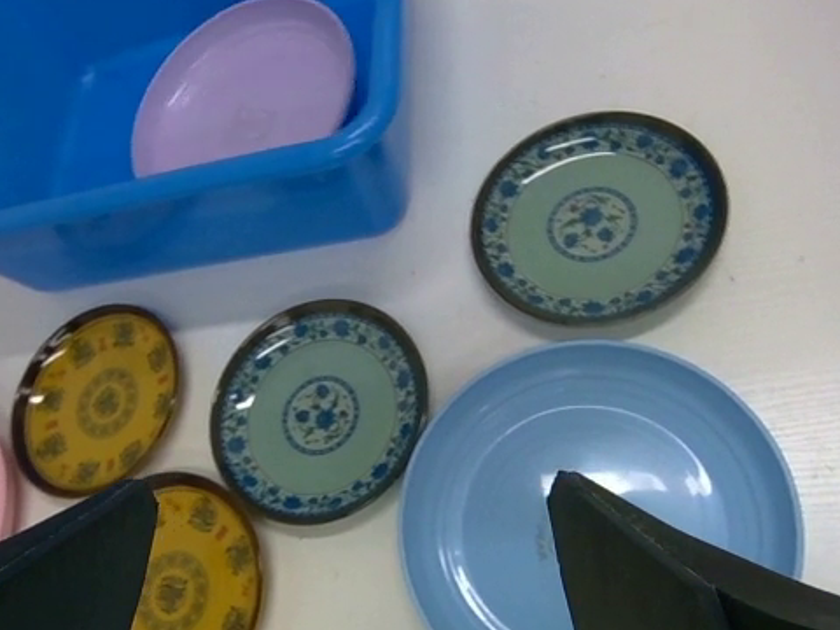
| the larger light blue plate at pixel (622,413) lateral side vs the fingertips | right |
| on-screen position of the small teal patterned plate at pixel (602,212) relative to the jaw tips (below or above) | above |
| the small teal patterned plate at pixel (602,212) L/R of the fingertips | right |
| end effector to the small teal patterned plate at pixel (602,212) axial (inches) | 11.8 |
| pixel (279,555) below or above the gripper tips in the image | below |
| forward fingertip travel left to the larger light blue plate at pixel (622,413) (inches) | 6.7 |
